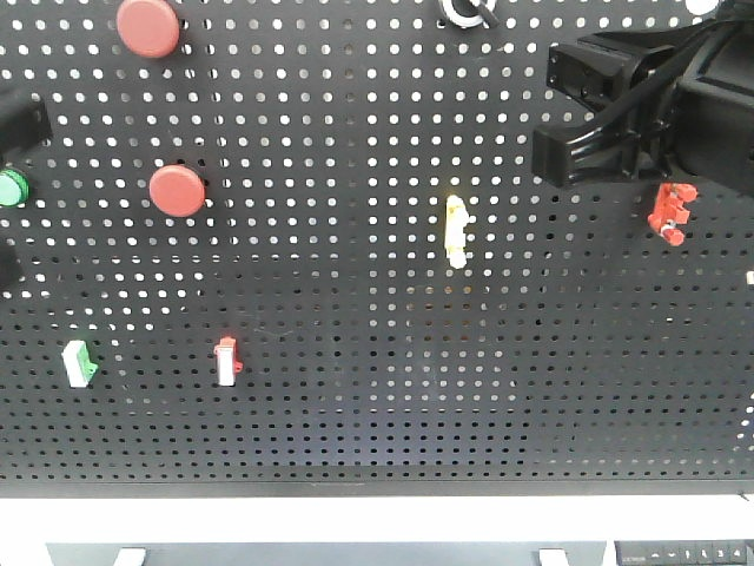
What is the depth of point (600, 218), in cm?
46.2
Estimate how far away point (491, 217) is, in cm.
45.4
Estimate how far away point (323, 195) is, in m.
0.45
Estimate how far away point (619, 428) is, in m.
0.55
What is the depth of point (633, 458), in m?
0.57
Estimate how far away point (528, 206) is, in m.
0.45
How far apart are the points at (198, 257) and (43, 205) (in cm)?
12.2
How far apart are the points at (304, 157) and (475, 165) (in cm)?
12.9
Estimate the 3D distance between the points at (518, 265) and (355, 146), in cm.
16.4
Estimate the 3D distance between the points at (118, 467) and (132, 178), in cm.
29.9
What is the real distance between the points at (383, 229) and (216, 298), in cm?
15.2
